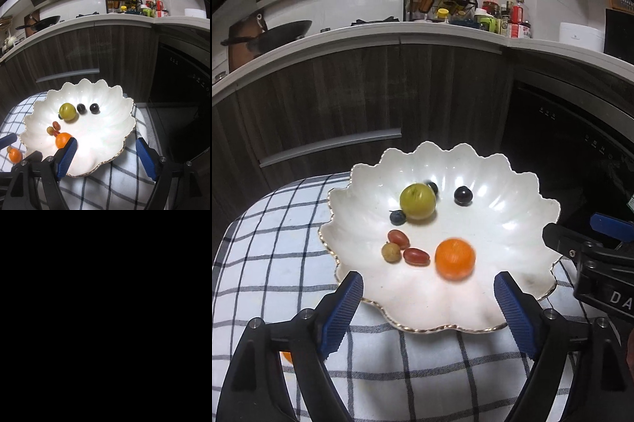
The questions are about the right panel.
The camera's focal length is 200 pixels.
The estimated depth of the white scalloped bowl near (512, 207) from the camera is 27 centimetres.
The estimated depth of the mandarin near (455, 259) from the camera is 20 centimetres.
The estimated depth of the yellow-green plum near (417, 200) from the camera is 25 centimetres.
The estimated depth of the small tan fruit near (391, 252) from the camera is 22 centimetres.
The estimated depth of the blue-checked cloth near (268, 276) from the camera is 21 centimetres.
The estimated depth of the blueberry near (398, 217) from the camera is 27 centimetres.
